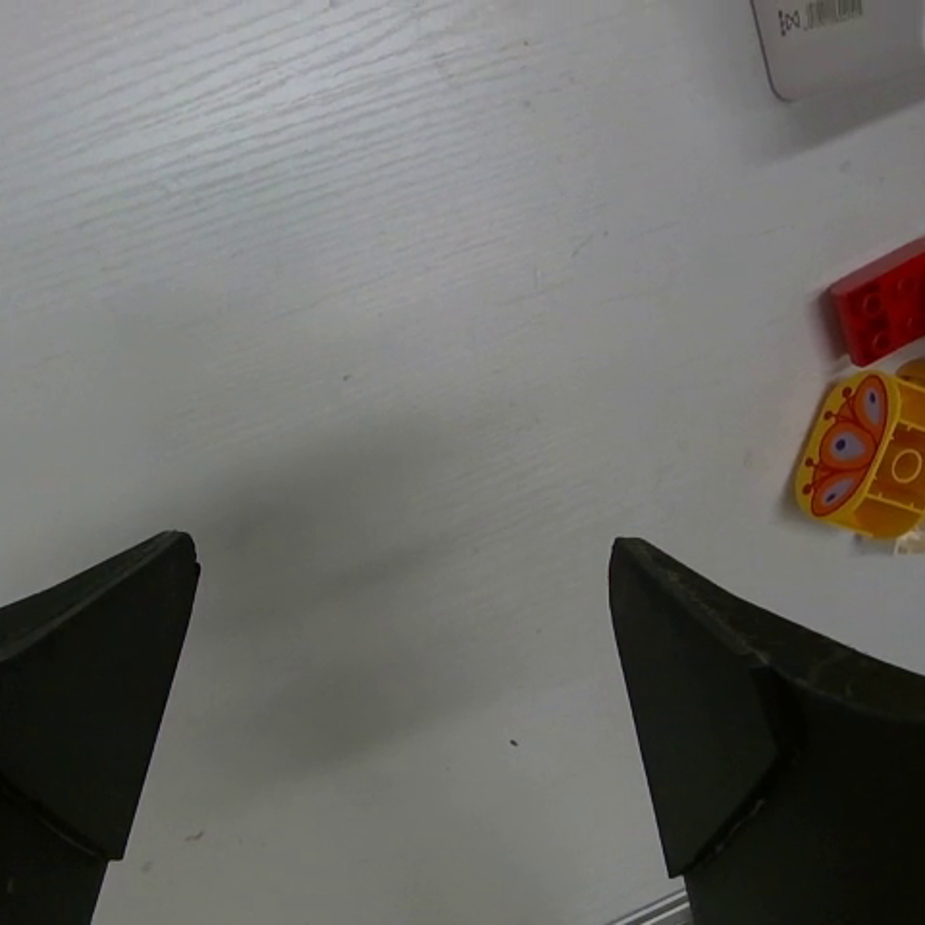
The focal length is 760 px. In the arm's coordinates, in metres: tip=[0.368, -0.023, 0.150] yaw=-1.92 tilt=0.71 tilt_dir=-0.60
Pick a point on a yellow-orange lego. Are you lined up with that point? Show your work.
Yellow-orange lego: at (883, 442)
Spot straight below the gripper: (335, 439)
Error right in the image: about 0.201 m
Error up in the image: about 0.000 m
Image right, in the arm's axes = (cos(yaw), sin(yaw)) = (cos(-1.92), sin(-1.92)) = (-0.342, -0.940)
Image up, in the arm's axes = (-sin(yaw), cos(yaw)) = (0.940, -0.342)
Move = error right * image right + error up * image up = 0.201 * (-0.342, -0.940) + 0.000 * (0.940, -0.342) = (-0.069, -0.189) m
Goal = tip + move = (0.368, -0.023) + (-0.069, -0.189) = (0.299, -0.212) m
Distance to move = sqrt((-0.069)^2 + (-0.189)^2) = 0.201 m
Lined up (within 0.02 m)? 0.201 >= 0.02, so no
